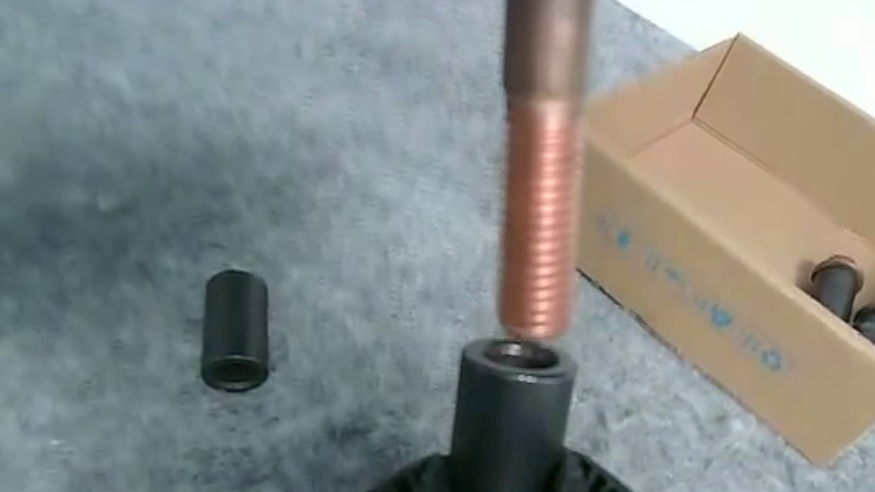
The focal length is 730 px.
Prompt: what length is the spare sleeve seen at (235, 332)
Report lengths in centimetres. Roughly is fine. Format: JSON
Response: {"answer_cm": 4}

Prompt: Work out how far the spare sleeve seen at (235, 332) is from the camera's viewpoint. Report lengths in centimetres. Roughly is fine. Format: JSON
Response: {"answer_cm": 21}

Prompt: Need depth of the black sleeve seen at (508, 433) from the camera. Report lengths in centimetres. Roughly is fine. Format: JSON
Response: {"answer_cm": 12}

